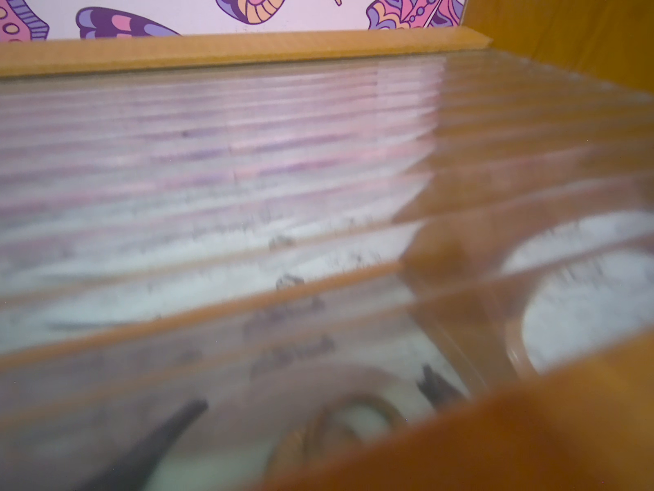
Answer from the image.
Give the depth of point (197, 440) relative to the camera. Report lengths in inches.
The depth is 3 inches.
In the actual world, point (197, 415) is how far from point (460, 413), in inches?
My estimate is 3 inches.
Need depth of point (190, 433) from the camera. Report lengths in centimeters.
7 centimeters or so.
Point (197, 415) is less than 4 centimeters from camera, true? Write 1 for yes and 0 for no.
0
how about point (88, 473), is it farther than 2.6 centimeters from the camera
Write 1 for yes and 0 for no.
1
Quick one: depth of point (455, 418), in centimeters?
Point (455, 418) sits about 8 centimeters away.
